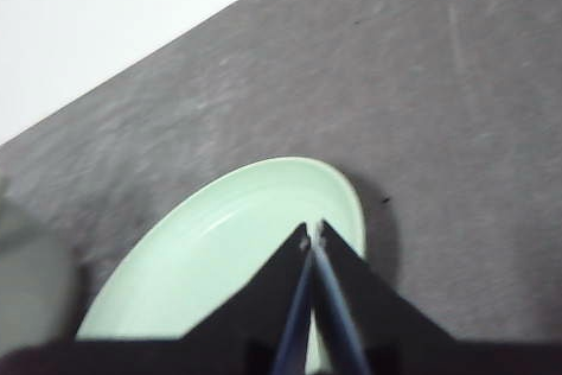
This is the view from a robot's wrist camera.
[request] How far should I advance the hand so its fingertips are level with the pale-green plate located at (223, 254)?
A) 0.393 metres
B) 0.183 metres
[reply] B)
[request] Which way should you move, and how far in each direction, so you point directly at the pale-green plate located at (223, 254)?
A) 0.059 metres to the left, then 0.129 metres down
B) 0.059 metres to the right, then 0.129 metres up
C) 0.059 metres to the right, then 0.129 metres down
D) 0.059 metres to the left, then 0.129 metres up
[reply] A)
